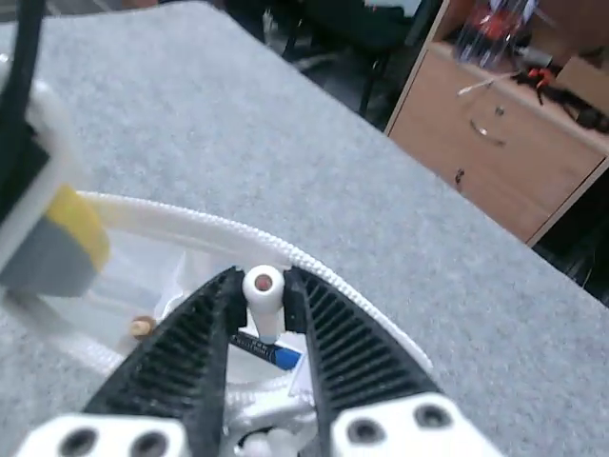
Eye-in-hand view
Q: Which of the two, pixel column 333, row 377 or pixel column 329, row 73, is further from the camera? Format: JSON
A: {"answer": "pixel column 329, row 73"}
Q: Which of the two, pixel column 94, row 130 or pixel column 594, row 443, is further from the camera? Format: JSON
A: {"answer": "pixel column 94, row 130"}
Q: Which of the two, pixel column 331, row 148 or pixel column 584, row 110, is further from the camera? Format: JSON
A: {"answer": "pixel column 584, row 110"}
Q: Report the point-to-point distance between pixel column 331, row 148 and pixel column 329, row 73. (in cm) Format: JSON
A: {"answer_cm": 161.9}
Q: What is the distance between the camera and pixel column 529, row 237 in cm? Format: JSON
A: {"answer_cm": 133.7}
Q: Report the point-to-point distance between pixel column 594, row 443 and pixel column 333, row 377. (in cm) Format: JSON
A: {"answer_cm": 37.1}
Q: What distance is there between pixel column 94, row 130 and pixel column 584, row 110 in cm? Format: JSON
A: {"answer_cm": 120.5}
